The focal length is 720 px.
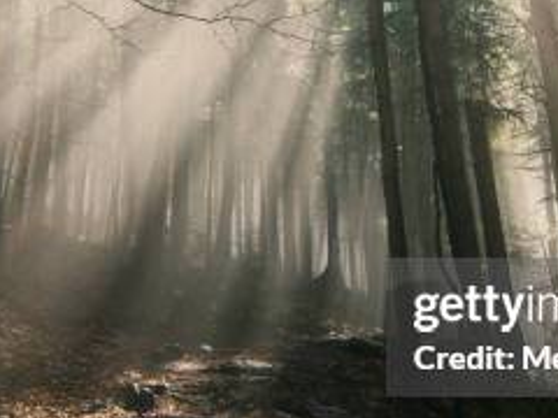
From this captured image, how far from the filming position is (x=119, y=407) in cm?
904

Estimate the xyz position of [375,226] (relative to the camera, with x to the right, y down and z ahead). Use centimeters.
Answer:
(504, 85, 3793)

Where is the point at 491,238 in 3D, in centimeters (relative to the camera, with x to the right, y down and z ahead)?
(321, 42, 1098)

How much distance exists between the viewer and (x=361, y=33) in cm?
2115

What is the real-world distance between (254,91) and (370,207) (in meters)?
14.2

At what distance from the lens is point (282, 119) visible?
26741 millimetres

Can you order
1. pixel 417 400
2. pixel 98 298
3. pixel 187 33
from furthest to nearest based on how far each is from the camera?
pixel 187 33
pixel 98 298
pixel 417 400

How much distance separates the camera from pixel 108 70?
21536 millimetres

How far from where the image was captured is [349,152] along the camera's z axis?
2789cm

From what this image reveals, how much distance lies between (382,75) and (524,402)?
16.3 ft

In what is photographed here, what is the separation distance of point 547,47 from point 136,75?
14.1 m

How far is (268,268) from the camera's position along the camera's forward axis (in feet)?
82.1

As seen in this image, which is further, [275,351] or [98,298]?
[98,298]

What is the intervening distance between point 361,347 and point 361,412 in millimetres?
3529

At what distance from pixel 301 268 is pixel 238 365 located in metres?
19.0

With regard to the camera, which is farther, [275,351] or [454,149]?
[275,351]

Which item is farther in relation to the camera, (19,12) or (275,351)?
(19,12)

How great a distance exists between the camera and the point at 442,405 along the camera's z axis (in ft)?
30.9

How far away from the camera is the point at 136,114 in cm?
2331

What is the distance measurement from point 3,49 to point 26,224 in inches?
217

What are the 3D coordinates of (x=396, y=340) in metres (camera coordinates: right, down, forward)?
(1.79, 2.00, 11.18)

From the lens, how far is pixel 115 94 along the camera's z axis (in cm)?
2218

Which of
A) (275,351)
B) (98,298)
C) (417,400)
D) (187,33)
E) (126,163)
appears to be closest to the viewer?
(417,400)
